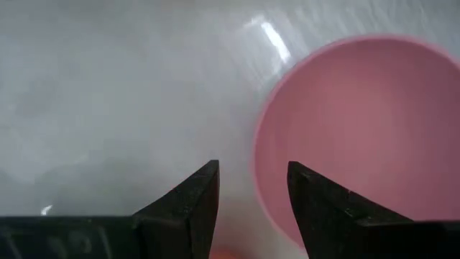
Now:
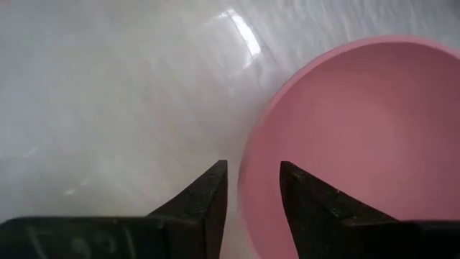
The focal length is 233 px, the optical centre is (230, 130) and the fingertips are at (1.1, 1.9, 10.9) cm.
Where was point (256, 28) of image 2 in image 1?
[285, 33]
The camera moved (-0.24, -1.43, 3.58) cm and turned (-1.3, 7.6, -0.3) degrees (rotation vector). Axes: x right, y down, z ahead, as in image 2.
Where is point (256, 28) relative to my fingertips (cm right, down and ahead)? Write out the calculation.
In image 1: (285, 33)
Lens distortion: small
With the camera's turn undone = (285, 33) rotated by (1.3, -7.6, 0.3) degrees = (254, 29)
Shift in x = 254 − 256 = -2 px, too small to triangulate
Depth by eye ≈ 18.3 cm
Right of the camera = (x − centre x) × depth / focal length = (256 − 230) × 18.3 / 233 = 2.0 cm
Down from the camera = (y − centre y) × depth / focal length = (28 − 130) × 18.3 / 233 = -8.0 cm
Offset = (right, down, depth) − fingertips = (2.0, -8.0, 18.3) − (1.1, 1.9, 10.9) = (0.9, -9.9, 7.4) cm
If I closed now, would that point be between the fingertips? no
